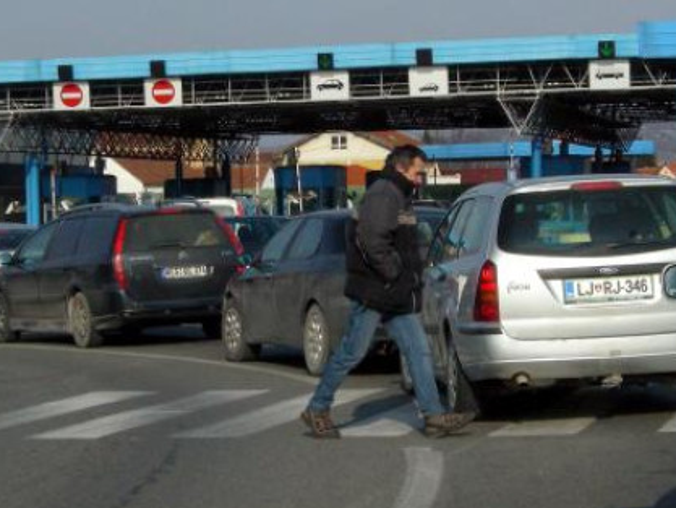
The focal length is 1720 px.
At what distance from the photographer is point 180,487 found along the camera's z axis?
10008 mm

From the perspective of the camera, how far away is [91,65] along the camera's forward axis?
53220 mm

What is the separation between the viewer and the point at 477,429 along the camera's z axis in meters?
11.9

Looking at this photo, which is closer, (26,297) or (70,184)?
(26,297)

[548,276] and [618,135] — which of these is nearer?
[548,276]

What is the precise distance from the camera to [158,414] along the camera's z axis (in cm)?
1390

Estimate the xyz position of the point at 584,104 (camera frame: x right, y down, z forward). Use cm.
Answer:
(865, -523, 6046)

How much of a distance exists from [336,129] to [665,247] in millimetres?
57899

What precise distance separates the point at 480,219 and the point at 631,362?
1.56 m

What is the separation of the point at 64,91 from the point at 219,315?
33738mm

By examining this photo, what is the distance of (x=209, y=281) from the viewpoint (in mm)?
21502

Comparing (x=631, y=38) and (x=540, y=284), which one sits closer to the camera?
(x=540, y=284)

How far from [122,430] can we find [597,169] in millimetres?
56975

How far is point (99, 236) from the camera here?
851 inches

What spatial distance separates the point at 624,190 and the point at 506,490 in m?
3.34

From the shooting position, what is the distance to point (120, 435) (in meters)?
12.6

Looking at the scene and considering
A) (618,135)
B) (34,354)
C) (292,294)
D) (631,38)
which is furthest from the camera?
(618,135)

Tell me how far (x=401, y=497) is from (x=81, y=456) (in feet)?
10.3

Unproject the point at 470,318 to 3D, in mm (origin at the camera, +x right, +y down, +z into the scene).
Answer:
(904, 441, 11706)

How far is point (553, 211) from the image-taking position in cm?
1191

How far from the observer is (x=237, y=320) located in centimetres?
1851

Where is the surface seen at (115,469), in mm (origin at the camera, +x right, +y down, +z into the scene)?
(-1406, 1365, 10900)

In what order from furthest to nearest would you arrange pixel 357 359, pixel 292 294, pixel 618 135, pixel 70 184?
pixel 618 135, pixel 70 184, pixel 292 294, pixel 357 359
